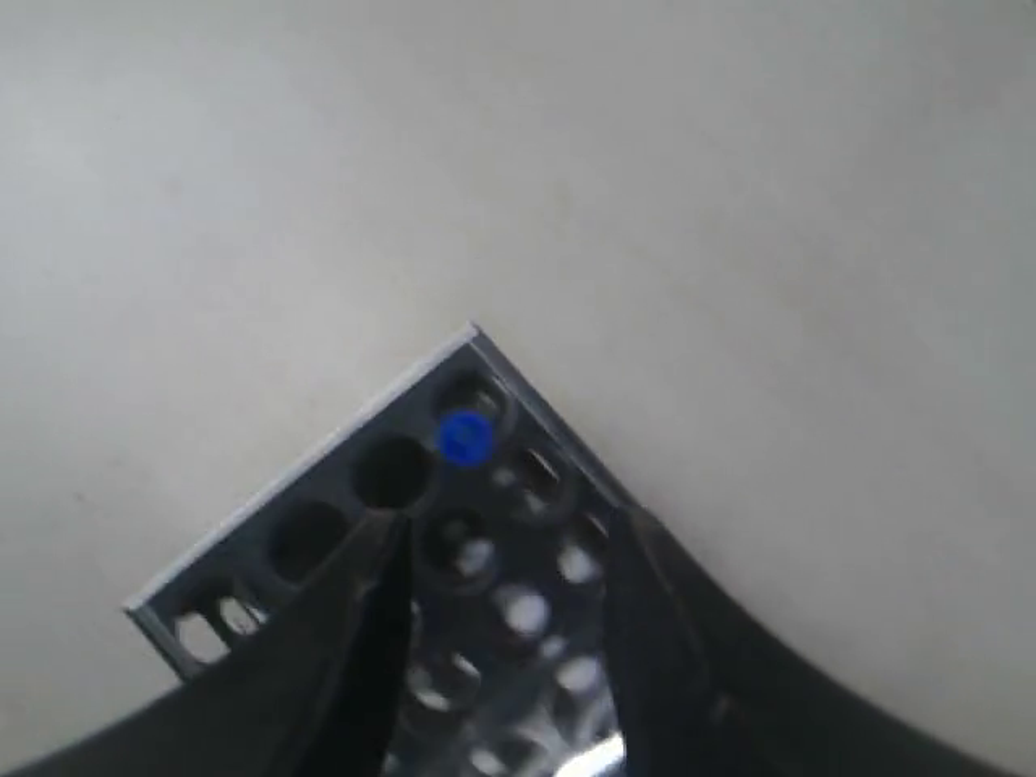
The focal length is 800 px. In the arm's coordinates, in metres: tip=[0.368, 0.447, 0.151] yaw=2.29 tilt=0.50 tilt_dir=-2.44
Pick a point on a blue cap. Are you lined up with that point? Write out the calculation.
Blue cap: at (465, 434)
Spot straight below the gripper: (502, 528)
Error right in the image ≈ -0.009 m
Error up in the image ≈ 0.021 m
Image right, in the arm's axes = (cos(yaw), sin(yaw)) = (cos(2.29), sin(2.29)) = (-0.659, 0.752)
Image up, in the arm's axes = (-sin(yaw), cos(yaw)) = (-0.752, -0.659)
Move = error right × image right + error up × image up = -0.009 × (-0.659, 0.752) + 0.021 × (-0.752, -0.659) = (-0.010, -0.021) m
Goal = tip + move = (0.368, 0.447) + (-0.010, -0.021) = (0.358, 0.426) m
Distance to move = √((-0.010)² + (-0.021)²) = 0.023 m
Lined up (within 0.02 m)? 0.023 ≥ 0.02, so no
